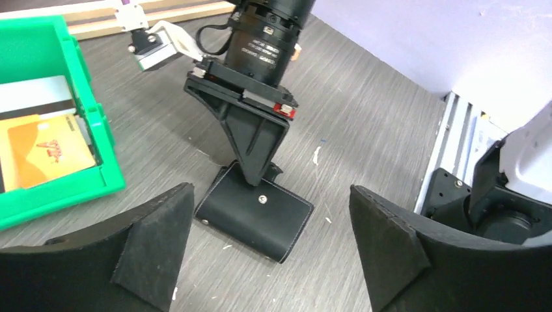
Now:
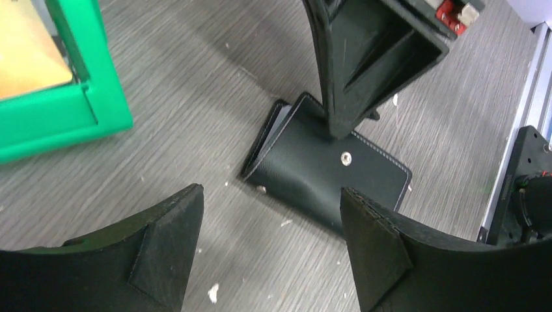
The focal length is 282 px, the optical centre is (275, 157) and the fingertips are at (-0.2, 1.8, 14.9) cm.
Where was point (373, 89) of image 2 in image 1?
[264, 154]
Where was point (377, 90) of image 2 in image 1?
[266, 154]
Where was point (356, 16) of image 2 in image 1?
[239, 115]
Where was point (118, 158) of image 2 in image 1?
[118, 209]
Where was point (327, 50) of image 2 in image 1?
[227, 137]
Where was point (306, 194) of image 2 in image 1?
[235, 224]
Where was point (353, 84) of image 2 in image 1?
[250, 150]
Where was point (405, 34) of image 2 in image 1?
[262, 121]
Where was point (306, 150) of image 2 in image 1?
[235, 195]
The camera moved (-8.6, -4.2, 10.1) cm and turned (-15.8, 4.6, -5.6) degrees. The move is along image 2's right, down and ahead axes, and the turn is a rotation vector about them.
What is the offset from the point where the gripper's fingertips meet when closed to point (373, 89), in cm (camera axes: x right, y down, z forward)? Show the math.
Same point in image 1: (264, 154)
Lens distortion: small
Without the rotation = (264, 154) rotated by (15.8, -4.6, 5.6) degrees = (244, 71)
Parallax in x = 244 - 373 = -129 px
Pixels from centre = 244 - 275 = -31 px
Depth = (focal length * move right - pixels from centre * move ahead) / parallax = (282 * (-8.6) - (-31) * 10.1) / (-129) = (-2425.2 - (-313.1)) / (-129) = -2112.1 / (-129) = 16.4 cm
Right of the camera = (x - centre x) * depth / focal length = (373 - 275) * 16.4 / 282 = 5.7 cm
Down from the camera = (y - centre y) * depth / focal length = (89 - 157) * 16.4 / 282 = -4.0 cm
From the fingertips = (right, down, depth) - fingertips = (5.7, -4.0, 16.4) - (-0.2, 1.8, 14.9) = (5.9, -5.8, 1.5) cm
Between the fingers? no
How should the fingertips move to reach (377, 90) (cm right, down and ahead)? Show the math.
Same point in image 1: (266, 154)
Lens distortion: small
Without the rotation = (266, 154) rotated by (15.8, -4.6, 5.6) degrees = (247, 72)
Parallax in x = 247 - 377 = -130 px
Pixels from centre = 247 - 275 = -28 px
Depth = (focal length * move right - pixels from centre * move ahead) / parallax = (282 * (-8.6) - (-28) * 10.1) / (-130) = (-2425.2 - (-282.8)) / (-130) = -2142.4 / (-130) = 16.5 cm
Right of the camera = (x - centre x) * depth / focal length = (377 - 275) * 16.5 / 282 = 6.0 cm
Down from the camera = (y - centre y) * depth / focal length = (90 - 157) * 16.5 / 282 = -3.9 cm
From the fingertips = (right, down, depth) - fingertips = (6.0, -3.9, 16.5) - (-0.2, 1.8, 14.9) = (6.2, -5.7, 1.6) cm
Between the fingers? no
